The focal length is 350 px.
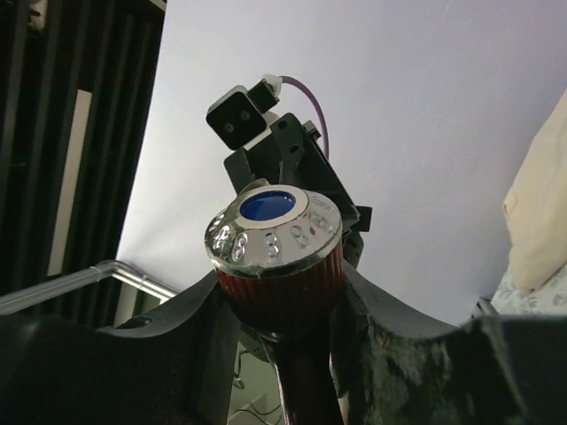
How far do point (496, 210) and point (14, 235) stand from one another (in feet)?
7.692

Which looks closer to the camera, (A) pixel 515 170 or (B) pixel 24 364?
(B) pixel 24 364

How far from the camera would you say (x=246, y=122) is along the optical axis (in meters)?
0.294

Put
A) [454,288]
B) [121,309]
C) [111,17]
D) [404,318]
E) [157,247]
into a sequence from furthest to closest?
1. [121,309]
2. [111,17]
3. [157,247]
4. [454,288]
5. [404,318]

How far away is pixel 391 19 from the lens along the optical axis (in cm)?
70.2

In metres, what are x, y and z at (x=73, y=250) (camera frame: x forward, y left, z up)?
(2.363, 1.462, -0.231)

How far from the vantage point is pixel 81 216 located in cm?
232.2

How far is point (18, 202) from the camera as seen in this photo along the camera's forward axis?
1909 millimetres

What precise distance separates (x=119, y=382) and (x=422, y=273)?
0.790 metres

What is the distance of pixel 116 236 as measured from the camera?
250.3cm

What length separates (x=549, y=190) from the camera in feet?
1.505

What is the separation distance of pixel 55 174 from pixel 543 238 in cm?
226.7

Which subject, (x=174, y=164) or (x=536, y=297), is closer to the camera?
(x=536, y=297)

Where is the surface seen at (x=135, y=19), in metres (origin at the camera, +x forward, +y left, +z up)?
(2.124, 0.933, 1.224)

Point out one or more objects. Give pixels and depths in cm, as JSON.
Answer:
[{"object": "dark red-brown chrome-capped faucet", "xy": [276, 240], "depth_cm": 8.2}]

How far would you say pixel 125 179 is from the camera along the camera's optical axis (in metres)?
2.431

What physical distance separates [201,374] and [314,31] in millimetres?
810

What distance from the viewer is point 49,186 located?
6.516ft
